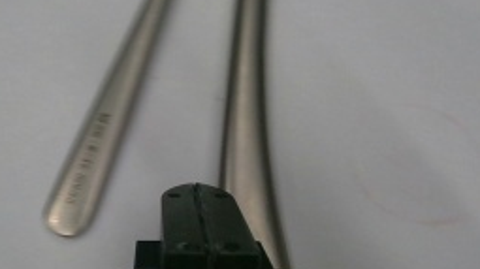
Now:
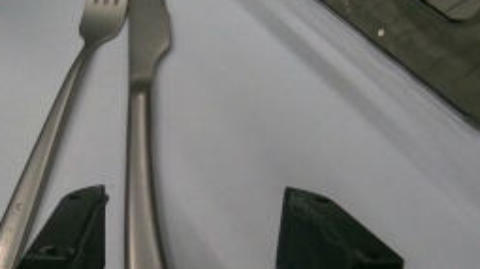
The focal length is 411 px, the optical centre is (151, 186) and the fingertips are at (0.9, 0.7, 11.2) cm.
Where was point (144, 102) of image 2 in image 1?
out of view
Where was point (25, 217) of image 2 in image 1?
[113, 132]
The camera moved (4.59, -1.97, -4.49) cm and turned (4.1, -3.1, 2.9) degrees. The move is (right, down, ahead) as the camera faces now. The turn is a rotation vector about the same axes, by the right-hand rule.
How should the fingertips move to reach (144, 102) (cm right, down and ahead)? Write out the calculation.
In image 1: out of view, so can't triangulate
Estimated depth ~ 18.6 cm
Right of the camera = (x - centre x) * depth / focal length = (144 - 151) * 18.6 / 411 = -0.3 cm
Down from the camera = (y - centre y) * depth / focal length = (102 - 186) * 18.6 / 411 = -3.8 cm
Offset = (right, down, depth) - fingertips = (-0.3, -3.8, 18.6) - (0.9, 0.7, 11.2) = (-1.2, -4.5, 7.4) cm
Between the fingers? no
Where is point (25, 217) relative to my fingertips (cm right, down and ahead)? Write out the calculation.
In image 1: (113, 132)
Lens distortion: small
Corrected for the turn = (113, 132) rotated by (-4.1, 3.1, -2.9) degrees = (134, 163)
Shift in x = 134 - 25 = 109 px
Pixels from centre = 134 - 151 = -17 px
Depth = (focal length * move right - pixels from centre * move ahead) / shift = (411 * 4.59 - (-17) * (-4.49)) / 109 = (1886.49 - 76.33) / 109 = 1810.16 / 109 = 16.6 cm
Right of the camera = (x - centre x) * depth / focal length = (25 - 151) * 16.6 / 411 = -5.1 cm
Down from the camera = (y - centre y) * depth / focal length = (217 - 186) * 16.6 / 411 = 1.3 cm
Offset = (right, down, depth) - fingertips = (-5.1, 1.3, 16.6) - (0.9, 0.7, 11.2) = (-6.0, 0.6, 5.4) cm
Between the fingers? no
